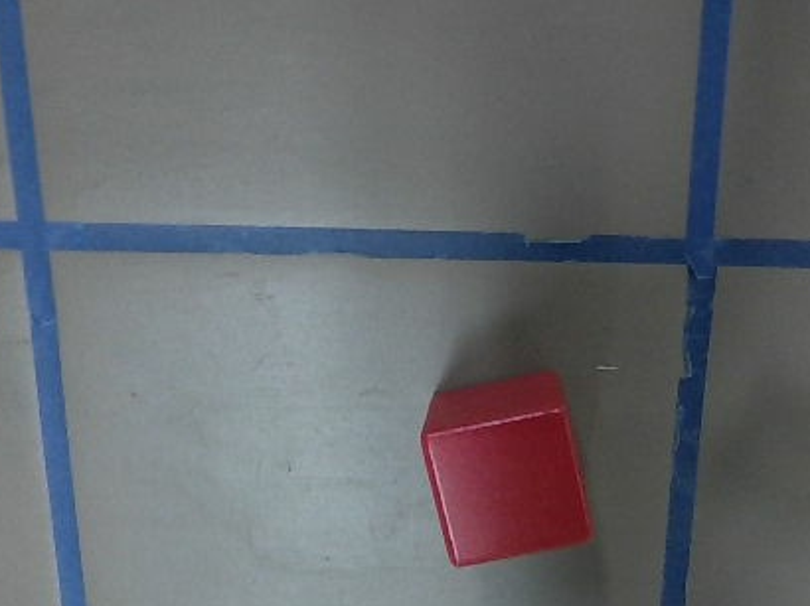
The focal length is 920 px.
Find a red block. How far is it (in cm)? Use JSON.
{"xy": [500, 449], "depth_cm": 29.4}
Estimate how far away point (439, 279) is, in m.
0.328
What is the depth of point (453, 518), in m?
0.300
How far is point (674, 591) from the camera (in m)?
0.364
